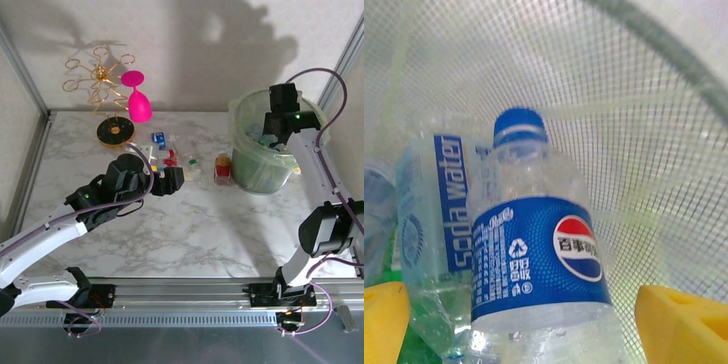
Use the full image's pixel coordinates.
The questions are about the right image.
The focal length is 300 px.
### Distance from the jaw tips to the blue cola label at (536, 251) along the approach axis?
approximately 0.4 in

